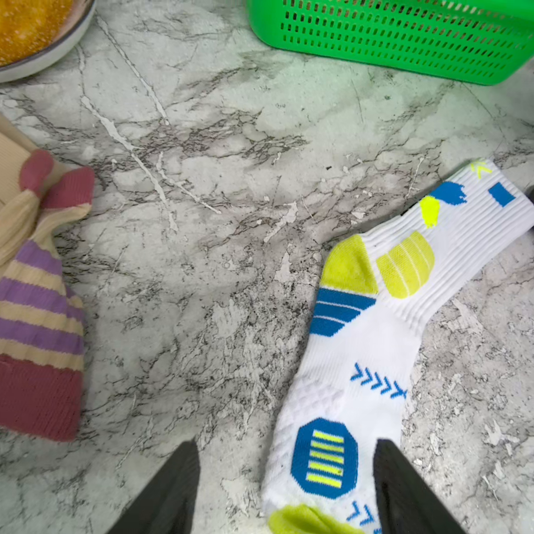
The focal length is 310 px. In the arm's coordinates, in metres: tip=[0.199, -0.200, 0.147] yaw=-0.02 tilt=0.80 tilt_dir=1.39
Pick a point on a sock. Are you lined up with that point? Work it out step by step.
Sock: at (19, 391)
Where the gripper would land if lowered straight down: (251, 416)
Offset right in the image ≈ -0.143 m
Offset up in the image ≈ 0.017 m
Image right, in the arm's axes = (cos(yaw), sin(yaw)) = (cos(-0.02), sin(-0.02)) = (1.000, -0.020)
Image up, in the arm's axes = (-sin(yaw), cos(yaw)) = (0.020, 1.000)
Move = offset right * image right + offset up * image up = -0.143 * (1.000, -0.020) + 0.017 * (0.020, 1.000) = (-0.143, 0.020) m
New position = tip + move = (0.199, -0.200) + (-0.143, 0.020) = (0.056, -0.180) m
Distance to move = sqrt((-0.143)^2 + 0.020^2) = 0.144 m
Lined up (within 0.02 m)? 0.144 >= 0.02, so no
